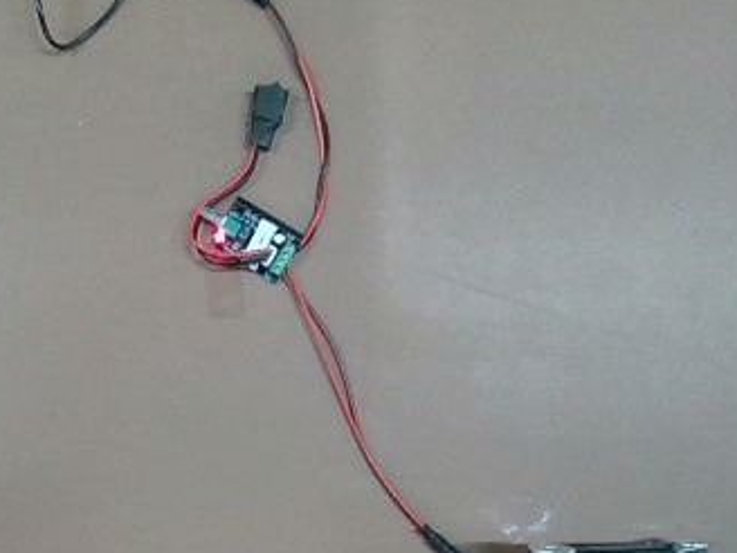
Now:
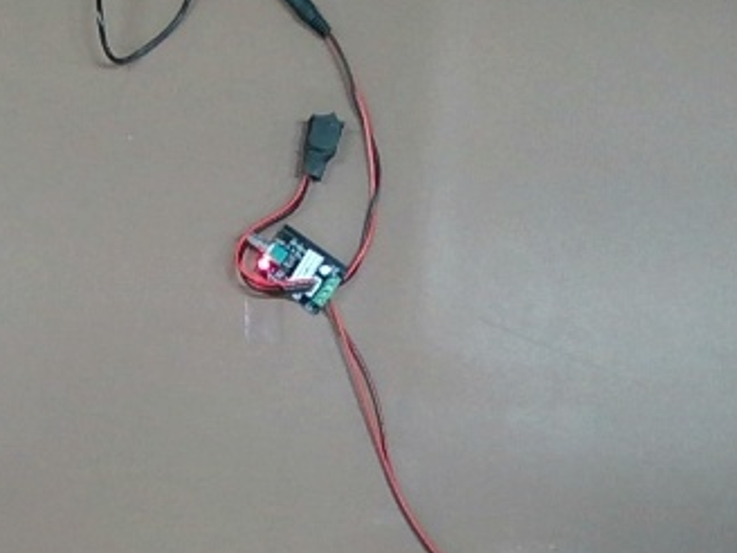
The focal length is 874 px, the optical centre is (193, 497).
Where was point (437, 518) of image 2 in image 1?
[410, 478]
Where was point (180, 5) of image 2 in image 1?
out of view
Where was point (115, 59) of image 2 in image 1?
[58, 46]
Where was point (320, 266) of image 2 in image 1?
[274, 235]
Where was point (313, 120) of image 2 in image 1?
[258, 90]
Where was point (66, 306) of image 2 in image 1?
[29, 293]
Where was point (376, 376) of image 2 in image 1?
[339, 341]
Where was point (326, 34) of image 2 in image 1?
[266, 4]
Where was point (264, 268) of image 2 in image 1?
[219, 241]
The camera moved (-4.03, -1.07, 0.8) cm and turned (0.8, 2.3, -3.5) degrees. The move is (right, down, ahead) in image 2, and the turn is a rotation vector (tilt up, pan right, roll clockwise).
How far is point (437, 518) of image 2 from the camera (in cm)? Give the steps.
In image 1: (410, 478)
Lens distortion: small
With the camera's turn undone = (410, 478) rotated by (-0.8, -2.3, 3.5) degrees = (373, 502)
Disparity in x = 373 - 437 = -64 px
Pixels from centre = 373 - 193 = 180 px
Depth = (focal length × move right - pixels from centre × move ahead) / disparity = (874 × (-4.03) - 180 × 0.8) / (-64) = (-3522.22 - 144) / (-64) = -3666.22 / (-64) = 57.3 cm
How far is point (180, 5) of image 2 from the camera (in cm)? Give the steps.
In image 1: out of view, so can't triangulate
Estimated depth ≈ 53.0 cm
